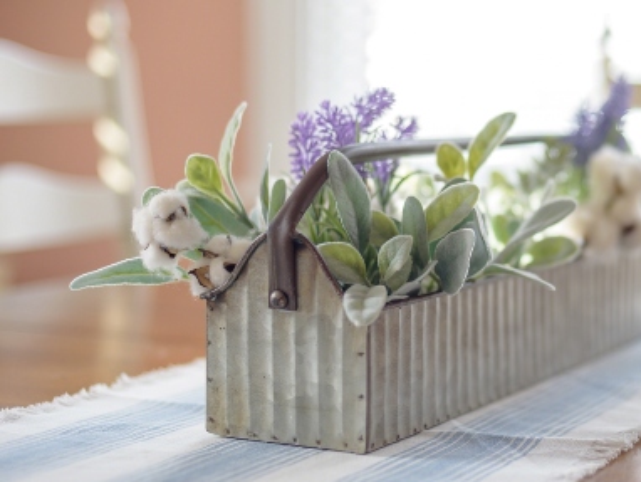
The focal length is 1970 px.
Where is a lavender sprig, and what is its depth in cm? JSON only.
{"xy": [601, 123], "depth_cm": 173.3}
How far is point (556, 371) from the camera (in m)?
1.557
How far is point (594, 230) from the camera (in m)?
1.630
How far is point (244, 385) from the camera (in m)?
1.292
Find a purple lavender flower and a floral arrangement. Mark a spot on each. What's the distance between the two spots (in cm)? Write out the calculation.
Purple lavender flower: pixel (348, 133), depth ≈ 132.8 cm
Floral arrangement: pixel (403, 207), depth ≈ 130.8 cm
Gap across the image ≈ 6.3 cm
Depth gap = 132.8 - 130.8 = 2.0 cm
Total distance = sqrt(gap across the image^2 + depth gap^2) = sqrt(6.3^2 + 2.0^2) = 6.6 cm
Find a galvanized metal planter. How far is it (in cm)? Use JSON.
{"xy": [405, 346], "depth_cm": 130.1}
